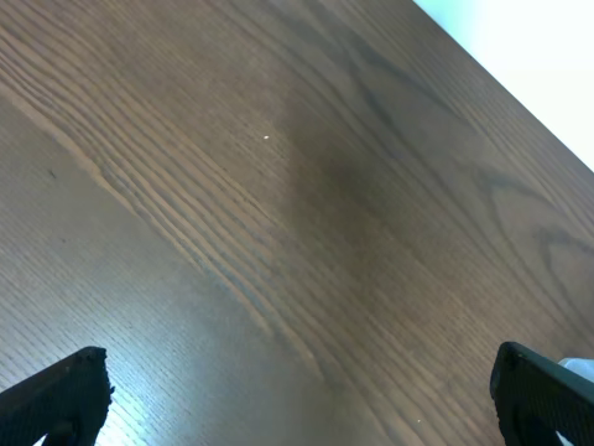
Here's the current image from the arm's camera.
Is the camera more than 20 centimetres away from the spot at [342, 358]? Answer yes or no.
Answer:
Yes.
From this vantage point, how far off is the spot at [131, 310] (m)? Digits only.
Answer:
0.329
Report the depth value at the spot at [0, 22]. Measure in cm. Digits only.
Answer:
34.2
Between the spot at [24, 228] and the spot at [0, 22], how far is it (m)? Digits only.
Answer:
0.183
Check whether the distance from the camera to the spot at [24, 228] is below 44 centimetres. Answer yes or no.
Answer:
Yes.
